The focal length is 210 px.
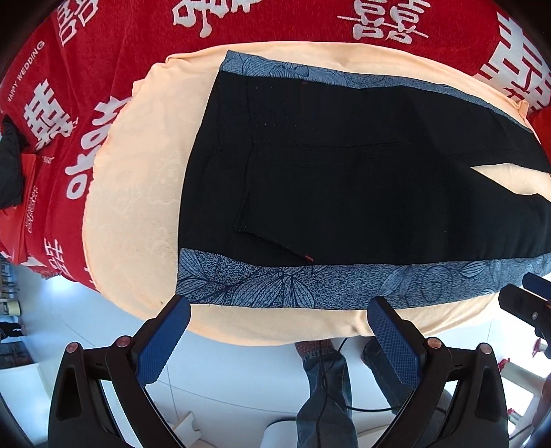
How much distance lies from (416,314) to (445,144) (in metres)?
0.247

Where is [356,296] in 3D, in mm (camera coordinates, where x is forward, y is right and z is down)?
(208, 83, 65)

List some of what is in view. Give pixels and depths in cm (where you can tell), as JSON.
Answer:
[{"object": "red blanket", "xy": [103, 51]}, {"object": "peach cushion", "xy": [137, 206], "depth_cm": 26.8}]

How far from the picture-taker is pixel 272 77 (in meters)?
0.269

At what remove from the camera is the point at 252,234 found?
0.216m

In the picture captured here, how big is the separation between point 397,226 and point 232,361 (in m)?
0.759

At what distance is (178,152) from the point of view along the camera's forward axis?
10.73 inches

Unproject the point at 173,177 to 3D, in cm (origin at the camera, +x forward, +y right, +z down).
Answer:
(26.5, -14.7, -8.2)

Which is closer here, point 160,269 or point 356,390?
point 160,269

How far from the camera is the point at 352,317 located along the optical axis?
0.777ft

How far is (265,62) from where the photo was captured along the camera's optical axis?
0.263m

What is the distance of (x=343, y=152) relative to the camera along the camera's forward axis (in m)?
0.242

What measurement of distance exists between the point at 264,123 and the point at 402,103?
0.227 meters

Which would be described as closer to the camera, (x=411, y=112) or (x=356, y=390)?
(x=411, y=112)

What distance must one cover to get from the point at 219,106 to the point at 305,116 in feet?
0.391

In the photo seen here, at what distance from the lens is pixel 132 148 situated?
290 millimetres

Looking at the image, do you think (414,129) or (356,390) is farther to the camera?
(356,390)

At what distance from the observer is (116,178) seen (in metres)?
0.283
